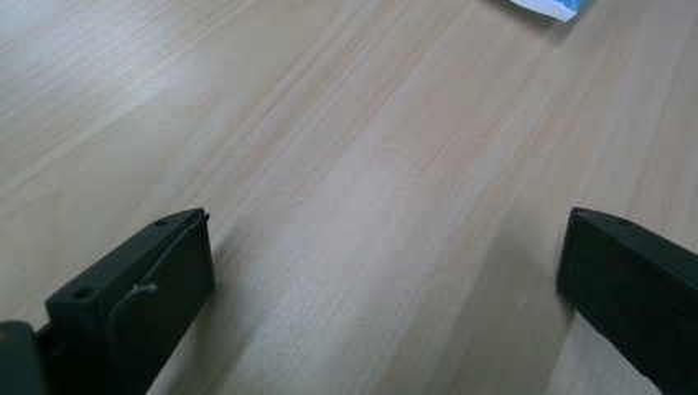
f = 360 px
how much farther is pixel column 341, row 83 compared to pixel column 188, row 290
I need it in inches.
Answer: 2.3 inches
Compared with pixel column 557, row 364, is pixel column 106, row 181 farther from the camera?
Answer: Yes
Of the two, pixel column 71, row 60 and pixel column 420, row 339, which is closest to the camera?
Answer: Pixel column 420, row 339
Taking 2.3 inches as the threshold, is pixel column 308, row 79 beyond it from the camera?
Answer: Yes
